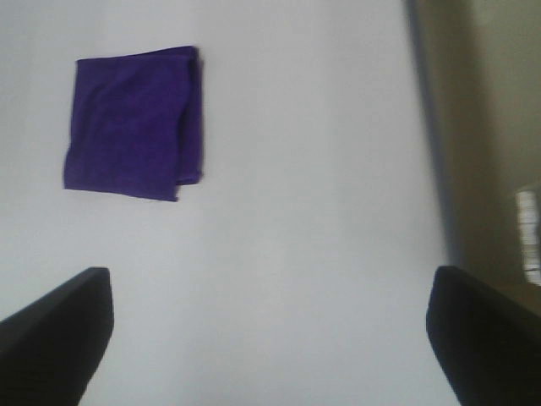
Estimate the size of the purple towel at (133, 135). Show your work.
Actual span: about 16.5 cm
Opposite edges: (131, 196), (136, 55)
Span in the image = sqrt((136 - 131)^2 + (196 - 55)^2) = 141 px
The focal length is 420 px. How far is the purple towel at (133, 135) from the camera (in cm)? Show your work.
Distance from the camera = focal length * actual span / span in the image = 420 * 16.5 / 141 = 49.1 cm
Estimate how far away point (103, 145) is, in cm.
49.3
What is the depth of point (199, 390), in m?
0.44
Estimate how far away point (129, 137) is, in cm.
48.1
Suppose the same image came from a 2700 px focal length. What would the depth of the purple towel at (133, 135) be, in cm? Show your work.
Distance from the camera = focal length * actual span / span in the image = 2700 * 16.5 / 141 = 316.0 cm
